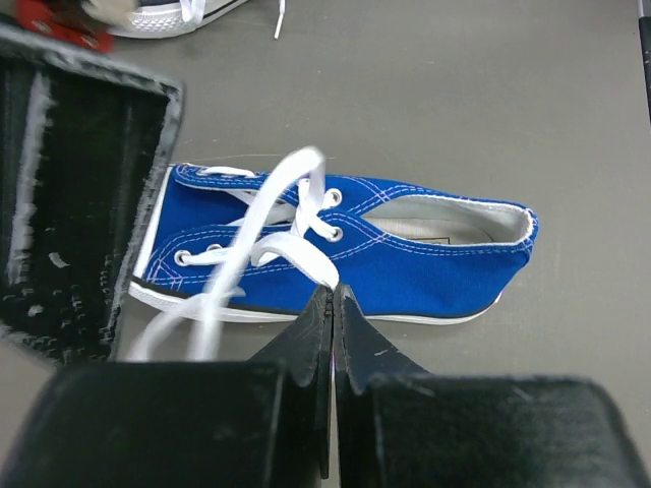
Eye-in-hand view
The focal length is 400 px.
Q: Quick one: pixel column 629, row 149 or pixel column 117, row 179, which is farther out from the camera?
A: pixel column 629, row 149
Q: Of pixel column 546, row 142 and pixel column 304, row 334, which is a longer way from the camera?
A: pixel column 546, row 142
Q: Now find how far pixel column 111, row 224 is from pixel column 604, row 312. Roughly is fine. Write numbers in words.
A: twenty-eight centimetres
